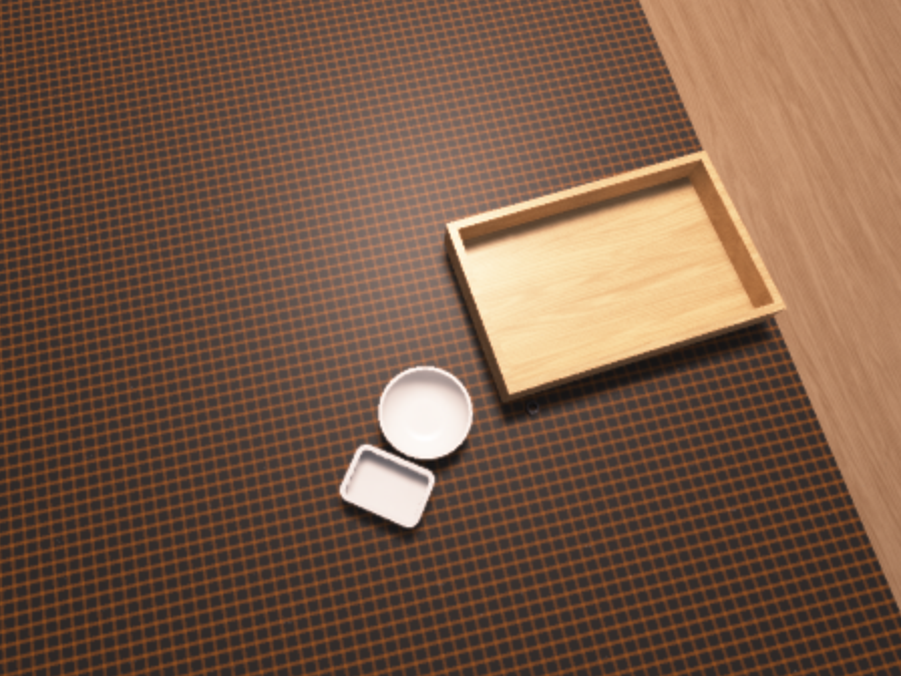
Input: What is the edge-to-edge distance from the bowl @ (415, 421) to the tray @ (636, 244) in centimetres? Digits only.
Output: 3.6
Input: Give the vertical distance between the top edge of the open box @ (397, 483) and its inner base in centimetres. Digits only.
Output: 1.6
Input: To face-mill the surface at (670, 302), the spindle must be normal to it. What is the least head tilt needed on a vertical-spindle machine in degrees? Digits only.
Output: 0
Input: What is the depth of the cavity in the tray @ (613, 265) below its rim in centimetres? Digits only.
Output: 3.3
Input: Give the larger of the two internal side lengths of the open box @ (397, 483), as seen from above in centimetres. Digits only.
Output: 7.4
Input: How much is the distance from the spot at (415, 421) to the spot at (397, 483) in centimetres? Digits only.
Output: 6.7
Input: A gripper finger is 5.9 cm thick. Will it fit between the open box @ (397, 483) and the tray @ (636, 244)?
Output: yes
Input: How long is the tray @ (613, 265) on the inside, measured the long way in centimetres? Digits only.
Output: 28.7
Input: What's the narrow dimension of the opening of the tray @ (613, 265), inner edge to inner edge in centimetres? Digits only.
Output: 17.9
